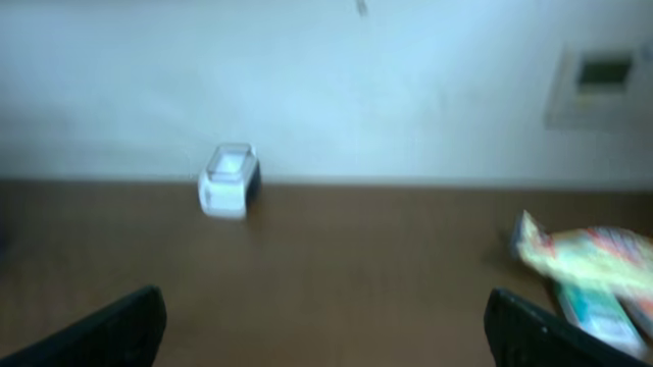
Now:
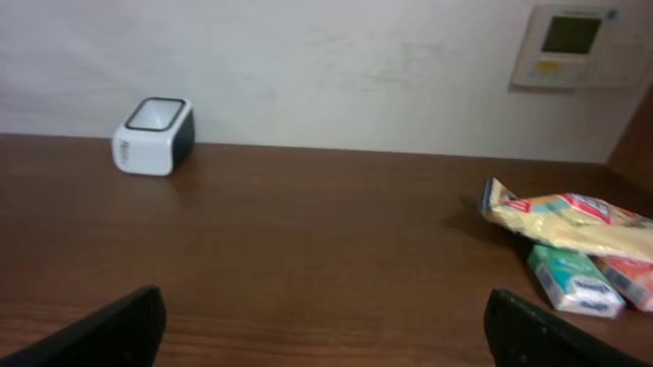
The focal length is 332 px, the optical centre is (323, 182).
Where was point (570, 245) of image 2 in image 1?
[589, 276]
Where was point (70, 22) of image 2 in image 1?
[161, 88]
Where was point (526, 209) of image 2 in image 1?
[549, 244]
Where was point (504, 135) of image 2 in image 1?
[540, 160]
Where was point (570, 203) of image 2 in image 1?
[593, 237]
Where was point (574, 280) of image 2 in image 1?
[591, 310]
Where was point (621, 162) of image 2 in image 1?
out of view
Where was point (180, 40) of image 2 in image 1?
[245, 95]
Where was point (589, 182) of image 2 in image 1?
[629, 206]
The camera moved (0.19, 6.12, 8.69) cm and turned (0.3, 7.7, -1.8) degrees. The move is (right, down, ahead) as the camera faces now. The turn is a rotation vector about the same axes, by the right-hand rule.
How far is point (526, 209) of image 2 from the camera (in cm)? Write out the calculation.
Match in image 1: (549, 244)
Lens distortion: small
Corrected for the turn = (549, 244) rotated by (-0.3, -7.7, 1.8) degrees = (487, 247)
Parallax in x = 487 - 526 = -39 px
Pixels from centre = 487 - 323 = 164 px
Depth = (focal length * move right - pixels from centre * move ahead) / parallax = (332 * 0.19 - 164 * 8.69) / (-39) = (63.08 - 1425.16) / (-39) = -1362.08 / (-39) = 34.9 cm
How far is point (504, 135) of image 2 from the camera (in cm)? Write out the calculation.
Match in image 1: (540, 160)
Lens distortion: small
Corrected for the turn = (540, 160) rotated by (-0.3, -7.7, 1.8) degrees = (482, 169)
Parallax in y = 169 - 135 = 34 px
Pixels from centre = 169 - 182 = -13 px
Depth = (focal length * move down - pixels from centre * move ahead) / parallax = (332 * 6.12 - (-13) * 8.69) / 34 = (2031.84 - (-112.97)) / 34 = 2144.81 / 34 = 63.1 cm
